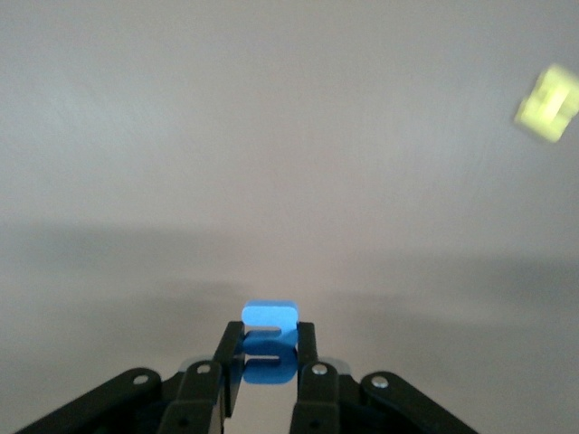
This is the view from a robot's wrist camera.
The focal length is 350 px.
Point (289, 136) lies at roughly 25 cm from the camera.
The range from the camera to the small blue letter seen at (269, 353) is 14 cm.
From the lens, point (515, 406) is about 26 cm away.
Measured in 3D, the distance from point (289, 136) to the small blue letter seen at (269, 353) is 15 cm.
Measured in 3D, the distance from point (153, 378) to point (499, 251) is 24 cm.
